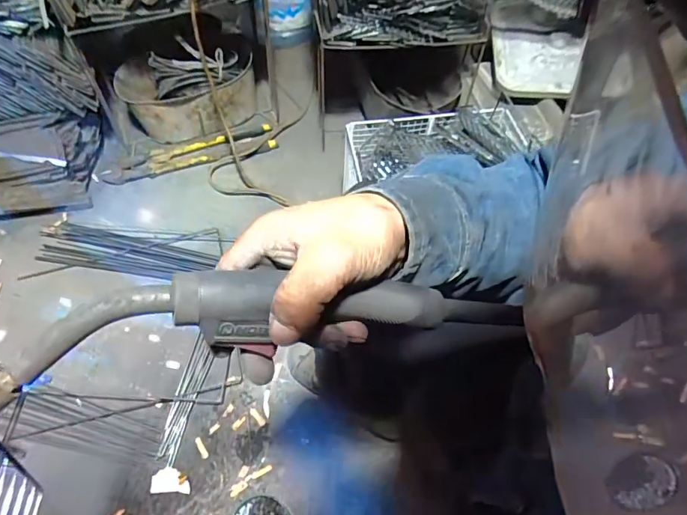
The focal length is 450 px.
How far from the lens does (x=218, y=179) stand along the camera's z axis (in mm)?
1046

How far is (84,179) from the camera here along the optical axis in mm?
981

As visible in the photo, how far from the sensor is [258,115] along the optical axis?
116.9cm

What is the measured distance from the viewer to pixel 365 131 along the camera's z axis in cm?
81.8

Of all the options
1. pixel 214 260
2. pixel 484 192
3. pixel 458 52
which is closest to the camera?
pixel 484 192

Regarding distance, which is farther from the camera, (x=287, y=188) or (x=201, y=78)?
(x=287, y=188)

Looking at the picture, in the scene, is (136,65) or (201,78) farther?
(136,65)

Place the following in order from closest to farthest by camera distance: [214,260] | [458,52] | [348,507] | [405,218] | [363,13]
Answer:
[405,218] < [348,507] < [363,13] < [214,260] < [458,52]

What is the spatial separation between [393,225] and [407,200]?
2.1 centimetres

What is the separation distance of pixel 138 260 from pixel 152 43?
0.510 metres

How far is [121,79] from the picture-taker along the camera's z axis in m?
1.021

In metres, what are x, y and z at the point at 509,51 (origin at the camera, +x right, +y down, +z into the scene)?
(0.344, -0.433, 0.956)

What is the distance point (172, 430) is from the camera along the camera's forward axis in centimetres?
76.7

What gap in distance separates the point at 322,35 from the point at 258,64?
15.50 inches

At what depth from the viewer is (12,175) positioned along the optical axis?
0.872 meters

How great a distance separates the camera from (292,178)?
3.737 feet

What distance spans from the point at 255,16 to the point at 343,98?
0.326 m

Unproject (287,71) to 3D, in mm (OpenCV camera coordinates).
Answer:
(-166, -542, 1287)

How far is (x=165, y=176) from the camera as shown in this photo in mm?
1060

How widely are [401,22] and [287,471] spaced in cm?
84.6

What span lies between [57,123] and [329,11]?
2.040ft

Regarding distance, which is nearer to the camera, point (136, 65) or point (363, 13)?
point (363, 13)

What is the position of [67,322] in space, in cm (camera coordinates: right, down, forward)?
(-13.0, 3.0, 20.2)
